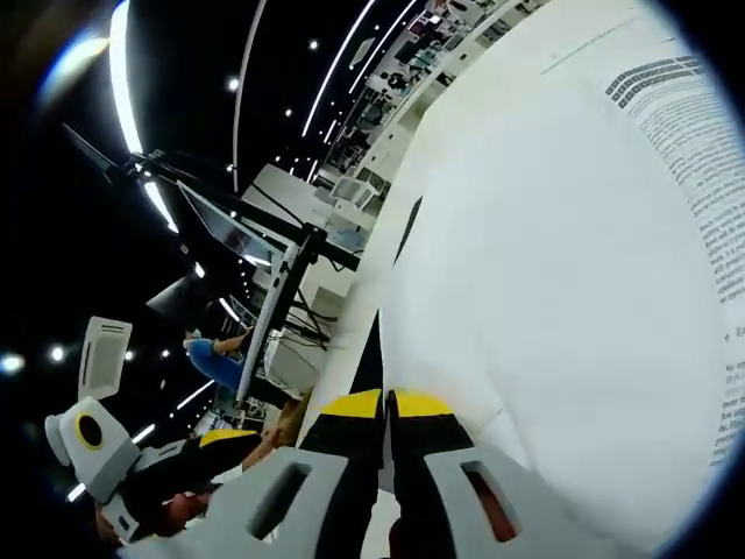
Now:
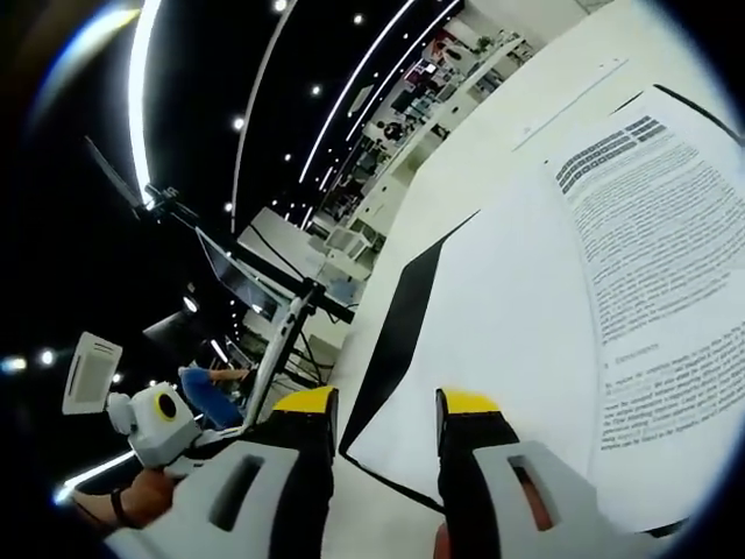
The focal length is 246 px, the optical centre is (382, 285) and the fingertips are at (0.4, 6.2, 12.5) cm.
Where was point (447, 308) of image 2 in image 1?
[470, 246]
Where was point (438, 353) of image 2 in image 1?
[462, 299]
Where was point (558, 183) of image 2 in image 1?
[610, 98]
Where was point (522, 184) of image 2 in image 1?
[561, 100]
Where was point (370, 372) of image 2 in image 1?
[377, 327]
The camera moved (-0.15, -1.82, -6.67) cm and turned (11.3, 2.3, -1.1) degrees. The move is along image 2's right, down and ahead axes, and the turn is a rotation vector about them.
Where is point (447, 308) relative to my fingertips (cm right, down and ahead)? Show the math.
Same point in image 1: (470, 246)
Lens distortion: too large to triangulate
Depth ≈ 24.4 cm
Right of the camera ≈ 6.7 cm
Down from the camera ≈ 2.3 cm
From the fingertips = (right, down, depth) − fingertips = (6.7, 2.3, 24.4) − (0.4, 6.2, 12.5) = (6.3, -3.9, 11.9) cm
Would closing now pinch that exact spot? no
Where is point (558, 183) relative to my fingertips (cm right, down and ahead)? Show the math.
Same point in image 1: (610, 98)
Lens distortion: too large to triangulate
Depth ≈ 16.6 cm
Right of the camera ≈ 15.9 cm
Down from the camera ≈ -9.2 cm
From the fingertips = (right, down, depth) − fingertips = (15.9, -9.2, 16.6) − (0.4, 6.2, 12.5) = (15.5, -15.4, 4.1) cm
Would closing now pinch that exact spot? no
